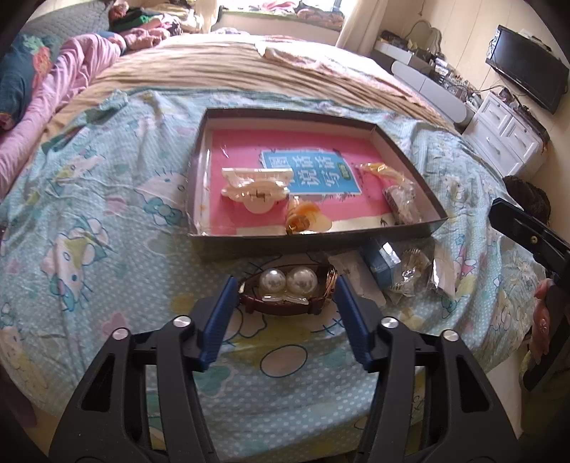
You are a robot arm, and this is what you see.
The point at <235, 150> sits 27.9 cm from the camera.
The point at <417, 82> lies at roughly 141.3 cm from the camera.
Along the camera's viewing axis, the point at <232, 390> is 12.7 cm out.
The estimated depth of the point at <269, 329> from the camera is 15.8 cm.
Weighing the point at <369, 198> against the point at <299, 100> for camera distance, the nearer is the point at <369, 198>.
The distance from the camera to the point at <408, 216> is 22.9 cm.
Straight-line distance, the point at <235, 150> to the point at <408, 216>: 23.6 cm.
